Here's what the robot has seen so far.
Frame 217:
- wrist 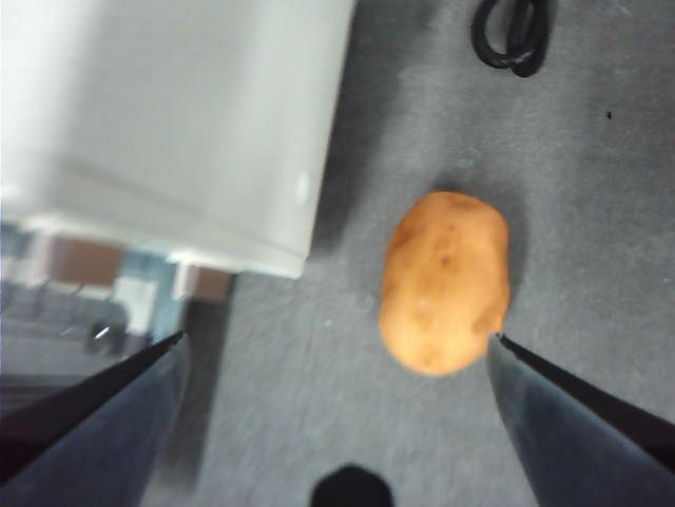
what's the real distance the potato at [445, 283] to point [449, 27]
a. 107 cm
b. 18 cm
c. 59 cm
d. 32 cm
b
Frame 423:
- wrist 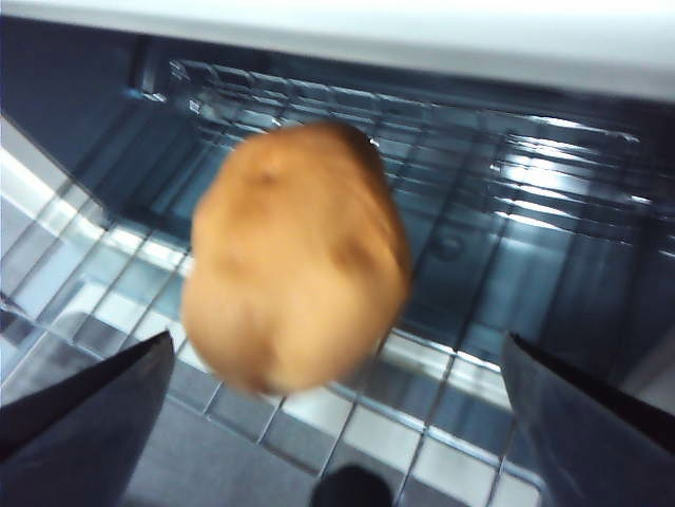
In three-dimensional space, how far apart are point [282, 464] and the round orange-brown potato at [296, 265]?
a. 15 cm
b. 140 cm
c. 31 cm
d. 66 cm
a
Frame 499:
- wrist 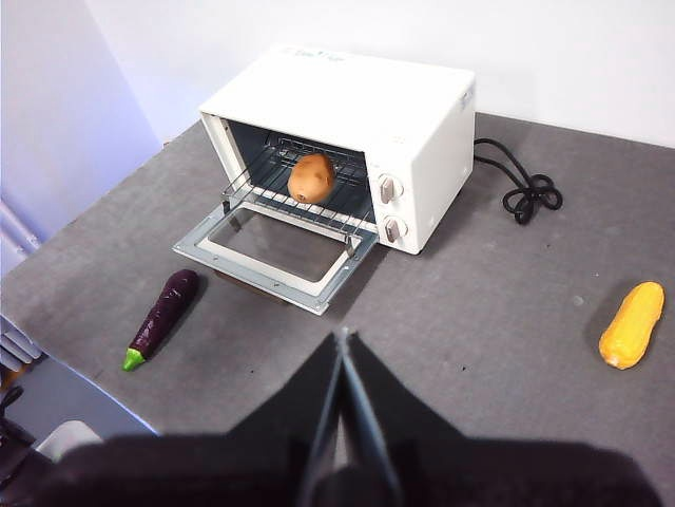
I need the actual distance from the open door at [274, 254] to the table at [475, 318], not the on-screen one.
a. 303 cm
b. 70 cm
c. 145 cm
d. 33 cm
d
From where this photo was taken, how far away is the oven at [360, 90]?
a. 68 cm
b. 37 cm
a
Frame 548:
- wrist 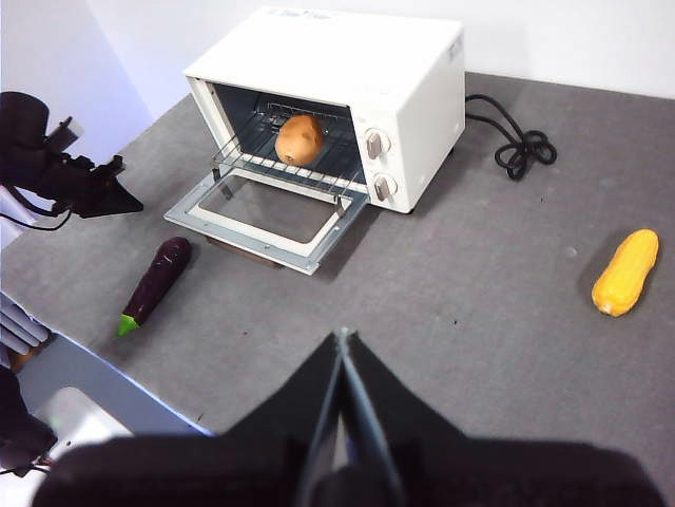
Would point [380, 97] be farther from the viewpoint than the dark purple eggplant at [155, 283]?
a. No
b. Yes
a
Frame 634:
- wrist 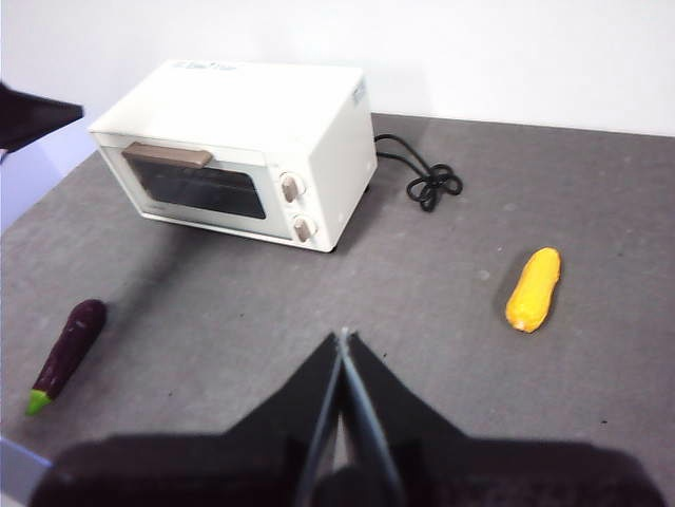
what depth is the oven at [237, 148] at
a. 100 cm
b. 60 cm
b
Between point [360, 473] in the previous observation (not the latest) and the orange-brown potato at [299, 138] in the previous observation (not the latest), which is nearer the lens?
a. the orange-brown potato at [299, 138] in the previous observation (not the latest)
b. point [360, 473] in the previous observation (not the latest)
b
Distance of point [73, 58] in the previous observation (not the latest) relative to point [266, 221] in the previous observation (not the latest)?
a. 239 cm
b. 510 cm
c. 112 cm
c
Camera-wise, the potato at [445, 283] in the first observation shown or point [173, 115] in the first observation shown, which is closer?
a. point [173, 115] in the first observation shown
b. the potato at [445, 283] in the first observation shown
a
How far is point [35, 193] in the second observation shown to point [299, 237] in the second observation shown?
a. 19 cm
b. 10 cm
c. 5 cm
a
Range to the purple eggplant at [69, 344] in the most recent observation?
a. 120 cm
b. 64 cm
b
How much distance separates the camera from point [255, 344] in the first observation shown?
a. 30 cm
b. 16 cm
a
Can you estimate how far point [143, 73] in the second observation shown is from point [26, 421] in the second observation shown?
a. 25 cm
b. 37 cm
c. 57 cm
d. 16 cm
a
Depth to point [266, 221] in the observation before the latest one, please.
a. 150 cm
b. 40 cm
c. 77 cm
c
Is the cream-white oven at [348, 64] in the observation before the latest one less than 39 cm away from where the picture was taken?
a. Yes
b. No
b
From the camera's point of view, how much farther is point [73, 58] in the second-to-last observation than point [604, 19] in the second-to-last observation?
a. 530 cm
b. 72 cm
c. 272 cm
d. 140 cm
b
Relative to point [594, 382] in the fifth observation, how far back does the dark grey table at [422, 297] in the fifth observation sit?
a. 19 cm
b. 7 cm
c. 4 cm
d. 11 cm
d
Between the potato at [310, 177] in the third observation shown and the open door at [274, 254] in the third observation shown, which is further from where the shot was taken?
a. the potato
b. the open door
b
